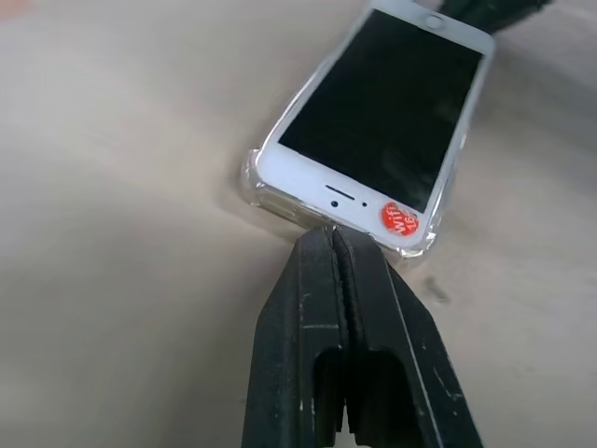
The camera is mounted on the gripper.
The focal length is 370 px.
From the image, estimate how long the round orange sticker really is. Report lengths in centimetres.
1.1 centimetres

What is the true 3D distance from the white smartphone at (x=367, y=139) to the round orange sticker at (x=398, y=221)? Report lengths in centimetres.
3.1 centimetres

